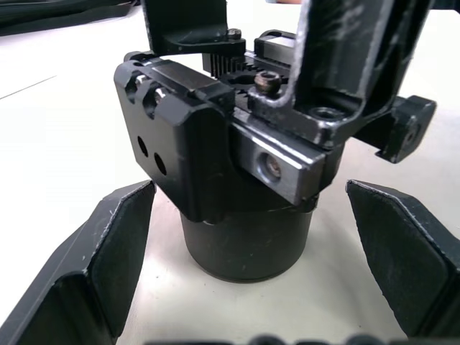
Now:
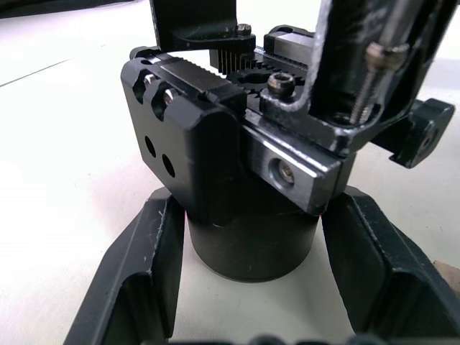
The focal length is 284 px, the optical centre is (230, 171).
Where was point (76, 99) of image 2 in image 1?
[69, 107]
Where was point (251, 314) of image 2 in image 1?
[247, 315]
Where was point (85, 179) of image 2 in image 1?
[75, 183]
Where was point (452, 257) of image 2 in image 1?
hidden
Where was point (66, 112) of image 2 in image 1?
[58, 119]
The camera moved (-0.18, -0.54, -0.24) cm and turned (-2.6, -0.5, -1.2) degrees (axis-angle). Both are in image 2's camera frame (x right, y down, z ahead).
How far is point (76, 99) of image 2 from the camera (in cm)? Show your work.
In image 1: (69, 107)
Lens distortion: small
With the camera's turn undone = (69, 107) rotated by (2.6, 0.5, 1.2) degrees = (72, 90)
Disparity in y = 90 - 99 = -9 px, too small to triangulate
Estimated depth ~ 19.5 cm
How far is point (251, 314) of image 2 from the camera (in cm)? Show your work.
In image 1: (247, 315)
Lens distortion: small
With the camera's turn undone = (247, 315) rotated by (2.6, 0.5, 1.2) degrees = (246, 300)
Disparity in y = 300 - 314 = -14 px
Pixels from centre = 300 - 171 = 129 px
Depth = (focal length * move down - pixels from centre * move ahead) / disparity = (284 * (-0.54) - 129 * (-0.24)) / (-14) = (-153.36 - (-30.96)) / (-14) = -122.4 / (-14) = 8.7 cm
